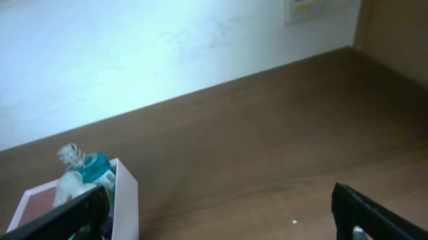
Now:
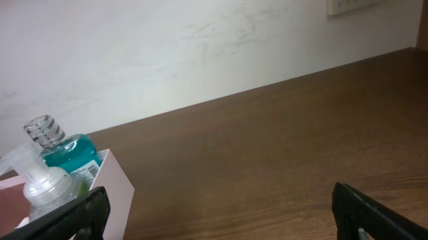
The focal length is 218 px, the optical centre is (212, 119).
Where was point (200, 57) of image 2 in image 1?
[176, 58]
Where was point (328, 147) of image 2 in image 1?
[277, 144]
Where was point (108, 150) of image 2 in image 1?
[117, 159]
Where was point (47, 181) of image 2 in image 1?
hidden
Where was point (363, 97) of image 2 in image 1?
[306, 97]
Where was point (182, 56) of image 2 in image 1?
[160, 58]
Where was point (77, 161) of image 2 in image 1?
[98, 173]
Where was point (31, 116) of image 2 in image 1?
[18, 117]
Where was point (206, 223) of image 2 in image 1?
[196, 204]
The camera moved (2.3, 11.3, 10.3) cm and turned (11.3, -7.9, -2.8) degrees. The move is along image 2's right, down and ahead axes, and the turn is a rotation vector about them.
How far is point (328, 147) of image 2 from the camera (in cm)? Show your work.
Same point in image 1: (277, 144)
Lens distortion: small
With the camera's turn undone = (277, 144) rotated by (-11.3, 7.9, 2.8) degrees = (313, 196)
Disparity in y = 196 - 147 = 49 px
Pixels from centre = 196 - 119 = 77 px
Depth = (focal length · move down - pixels from centre · move ahead) / disparity = (218 · 11.3 - 77 · 10.3) / 49 = (2463.4 - 793.1) / 49 = 1670.3 / 49 = 34.1 cm
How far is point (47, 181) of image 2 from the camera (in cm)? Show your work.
Same point in image 1: hidden, so can't triangulate
Depth ≈ 23.0 cm
